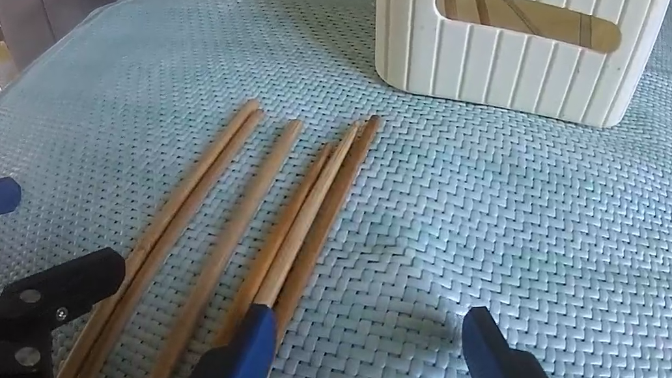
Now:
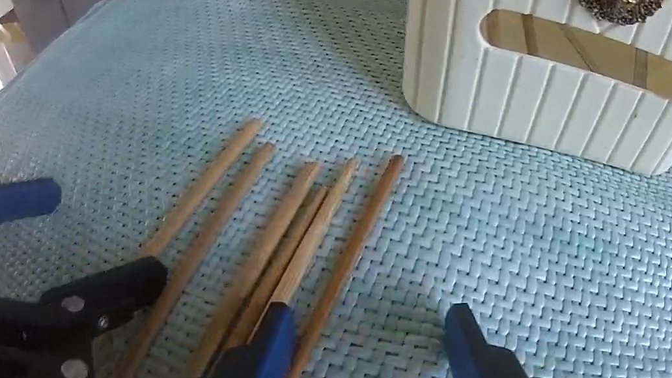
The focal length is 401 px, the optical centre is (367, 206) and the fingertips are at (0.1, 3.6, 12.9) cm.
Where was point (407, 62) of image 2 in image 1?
[378, 39]
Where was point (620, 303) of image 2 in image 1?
[577, 225]
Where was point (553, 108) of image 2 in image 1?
[504, 69]
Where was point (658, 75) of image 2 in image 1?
[595, 34]
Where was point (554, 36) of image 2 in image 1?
[500, 7]
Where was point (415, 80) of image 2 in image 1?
[385, 53]
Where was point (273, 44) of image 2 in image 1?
[260, 38]
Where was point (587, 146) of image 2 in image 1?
[539, 102]
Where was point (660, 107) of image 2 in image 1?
[600, 62]
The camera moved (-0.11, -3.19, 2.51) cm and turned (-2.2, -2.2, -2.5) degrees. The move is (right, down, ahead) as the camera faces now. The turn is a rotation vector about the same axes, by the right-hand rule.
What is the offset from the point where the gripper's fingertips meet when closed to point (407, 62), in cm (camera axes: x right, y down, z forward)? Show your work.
Match in image 1: (378, 39)
Lens distortion: too large to triangulate
Depth by eye ~ 18.4 cm
Right of the camera ~ 1.9 cm
Down from the camera ~ -6.9 cm
Offset = (right, down, depth) - fingertips = (1.9, -6.9, 18.4) - (0.1, 3.6, 12.9) = (1.8, -10.5, 5.5) cm
Would the fingertips close on that exact spot? no
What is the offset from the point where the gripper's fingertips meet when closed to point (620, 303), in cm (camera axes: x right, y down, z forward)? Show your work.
Match in image 1: (577, 225)
Lens distortion: too large to triangulate
Depth by eye ~ 13.3 cm
Right of the camera ~ 10.1 cm
Down from the camera ~ 3.9 cm
Offset = (right, down, depth) - fingertips = (10.1, 3.9, 13.3) - (0.1, 3.6, 12.9) = (10.0, 0.3, 0.4) cm
Would the fingertips close on that exact spot? no
